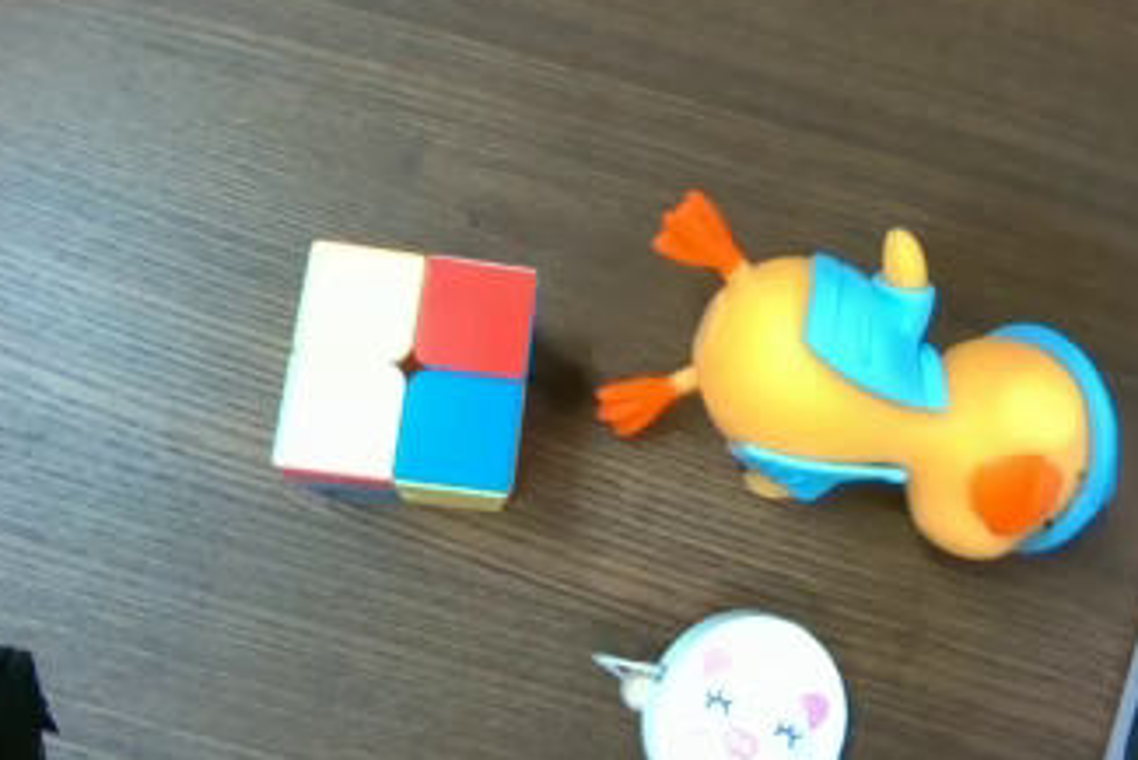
Quick one: is the cube at x=463, y=408 under 5 cm wide?
A. No B. Yes
B.
Let me know the depth of the cube at x=463, y=408.
A. 7.1 cm B. 23.8 cm C. 13.0 cm D. 43.8 cm
B.
